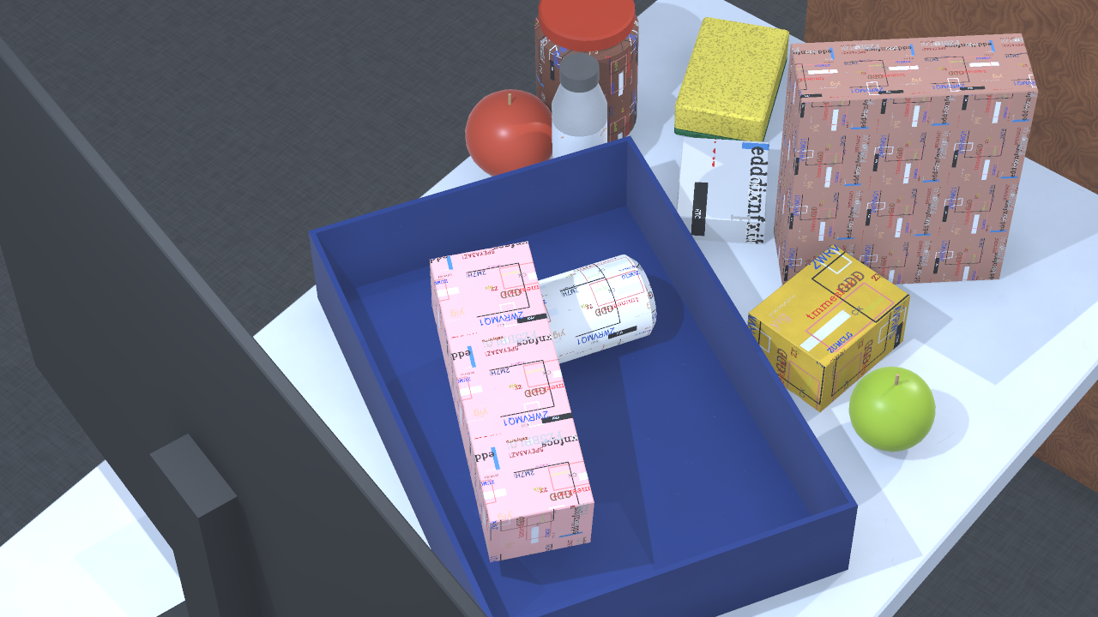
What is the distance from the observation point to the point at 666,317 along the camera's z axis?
1685 mm

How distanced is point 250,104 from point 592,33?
1137mm

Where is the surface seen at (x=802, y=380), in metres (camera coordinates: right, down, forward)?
(0.184, 0.052, 1.619)

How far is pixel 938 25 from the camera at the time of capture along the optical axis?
2.10m

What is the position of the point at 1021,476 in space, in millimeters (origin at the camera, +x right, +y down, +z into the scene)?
(506, 180, 2384)

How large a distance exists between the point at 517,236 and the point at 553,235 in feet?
0.09

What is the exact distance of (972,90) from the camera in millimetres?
1561

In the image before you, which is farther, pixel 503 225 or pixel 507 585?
pixel 503 225

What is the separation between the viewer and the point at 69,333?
4.673 ft

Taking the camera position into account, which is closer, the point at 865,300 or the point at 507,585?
the point at 507,585

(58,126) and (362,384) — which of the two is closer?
(58,126)

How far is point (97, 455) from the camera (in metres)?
2.42

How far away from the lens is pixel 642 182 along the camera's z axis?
5.589ft

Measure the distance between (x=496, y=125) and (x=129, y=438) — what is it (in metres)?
0.46

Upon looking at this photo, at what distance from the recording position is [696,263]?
5.376ft

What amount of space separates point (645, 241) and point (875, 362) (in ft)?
0.69

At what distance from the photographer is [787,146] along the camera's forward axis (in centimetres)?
164.3
